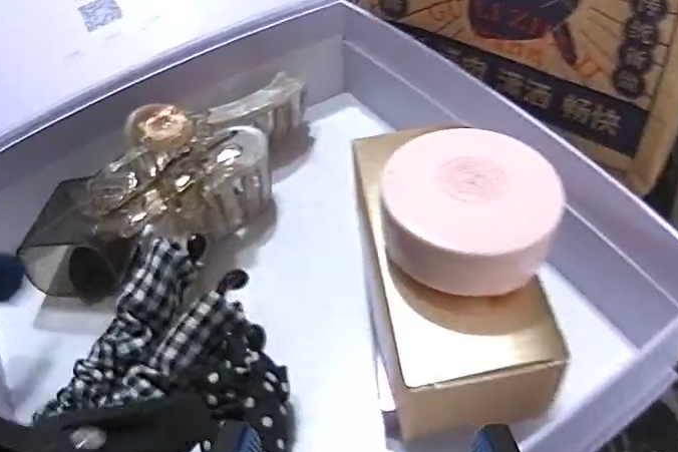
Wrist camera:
If the gripper fingers can only open to 0.1 m, is the pink round compact too wide to fit between them? (yes/no) Answer: no
hey, quick one: which side does the pink round compact need to scoot toward to be centred horizontally in the picture? Answer: left
